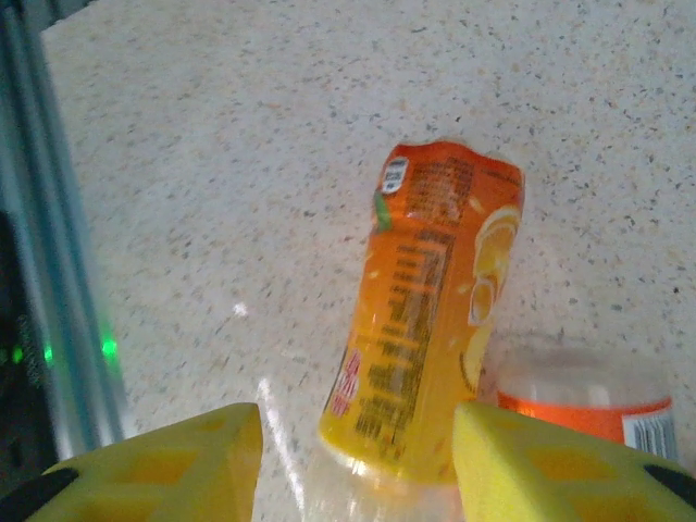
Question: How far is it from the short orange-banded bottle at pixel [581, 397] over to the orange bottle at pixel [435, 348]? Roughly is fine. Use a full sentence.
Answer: The short orange-banded bottle at pixel [581, 397] and the orange bottle at pixel [435, 348] sit about 5 cm from each other.

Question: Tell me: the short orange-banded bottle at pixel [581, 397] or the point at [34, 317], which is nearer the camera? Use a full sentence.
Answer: Between the short orange-banded bottle at pixel [581, 397] and the point at [34, 317], the one closer to the camera is the short orange-banded bottle at pixel [581, 397].

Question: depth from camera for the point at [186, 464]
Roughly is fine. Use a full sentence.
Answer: The camera sees the point at [186, 464] at a depth of 7 cm.

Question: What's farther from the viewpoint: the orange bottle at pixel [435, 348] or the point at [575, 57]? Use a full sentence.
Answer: In terms of distance to the camera, between the orange bottle at pixel [435, 348] and the point at [575, 57] the larger belongs to the point at [575, 57].

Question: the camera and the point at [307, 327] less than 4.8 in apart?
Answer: no

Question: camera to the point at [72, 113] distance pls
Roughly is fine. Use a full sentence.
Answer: From where the picture was taken, the point at [72, 113] is about 28 cm away.

